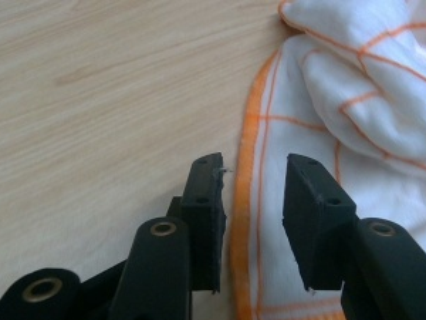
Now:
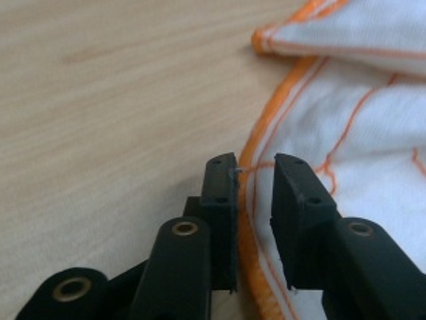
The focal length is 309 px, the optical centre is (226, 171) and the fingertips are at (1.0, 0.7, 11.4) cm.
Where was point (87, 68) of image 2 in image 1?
[78, 88]
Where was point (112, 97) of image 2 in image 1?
[103, 113]
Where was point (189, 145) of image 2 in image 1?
[176, 154]
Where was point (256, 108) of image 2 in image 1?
[238, 116]
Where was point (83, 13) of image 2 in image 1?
[73, 37]
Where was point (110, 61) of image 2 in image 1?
[99, 80]
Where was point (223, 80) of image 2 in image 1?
[207, 91]
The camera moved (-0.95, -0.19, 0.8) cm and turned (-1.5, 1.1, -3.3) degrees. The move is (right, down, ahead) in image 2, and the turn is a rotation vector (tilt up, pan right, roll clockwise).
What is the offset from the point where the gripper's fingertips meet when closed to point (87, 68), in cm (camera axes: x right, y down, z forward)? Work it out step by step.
In image 1: (78, 88)
Lens distortion: small
Without the rotation = (78, 88) rotated by (1.5, -1.1, 3.3) degrees = (75, 70)
Parallax in x = 75 − 87 = -12 px
Pixels from centre = 75 − 226 = -151 px
Depth = (focal length × move right − pixels from centre × move ahead) / parallax = (309 × (-0.95) − (-151) × 0.8) / (-12) = (-293.55 − (-120.8)) / (-12) = -172.75 / (-12) = 14.4 cm
Right of the camera = (x − centre x) × depth / focal length = (87 − 226) × 14.4 / 309 = -6.5 cm
Down from the camera = (y − centre y) × depth / focal length = (68 − 171) × 14.4 / 309 = -4.8 cm
From the fingertips = (right, down, depth) − fingertips = (-6.5, -4.8, 14.4) − (1.0, 0.7, 11.4) = (-7.5, -5.5, 3.0) cm
Between the fingers? no
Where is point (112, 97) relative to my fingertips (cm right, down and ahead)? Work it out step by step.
In image 1: (103, 113)
Lens distortion: small
Without the rotation = (103, 113) rotated by (1.5, -1.1, 3.3) degrees = (99, 97)
Parallax in x = 99 − 112 = -13 px
Pixels from centre = 99 − 226 = -127 px
Depth = (focal length × move right − pixels from centre × move ahead) / parallax = (309 × (-0.95) − (-127) × 0.8) / (-13) = (-293.55 − (-101.6)) / (-13) = -191.95 / (-13) = 14.8 cm
Right of the camera = (x − centre x) × depth / focal length = (112 − 226) × 14.8 / 309 = -5.5 cm
Down from the camera = (y − centre y) × depth / focal length = (97 − 171) × 14.8 / 309 = -3.5 cm
From the fingertips = (right, down, depth) − fingertips = (-5.5, -3.5, 14.8) − (1.0, 0.7, 11.4) = (-6.5, -4.2, 3.4) cm
Between the fingers? no
